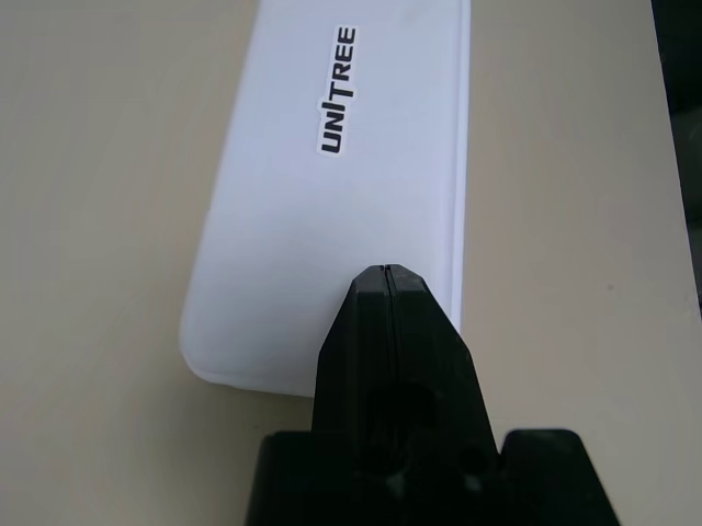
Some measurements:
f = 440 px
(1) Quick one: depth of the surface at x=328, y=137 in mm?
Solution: 149 mm
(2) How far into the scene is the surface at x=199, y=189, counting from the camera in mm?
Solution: 161 mm
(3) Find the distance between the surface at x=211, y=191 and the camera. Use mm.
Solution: 161 mm
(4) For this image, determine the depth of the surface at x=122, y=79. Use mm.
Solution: 181 mm
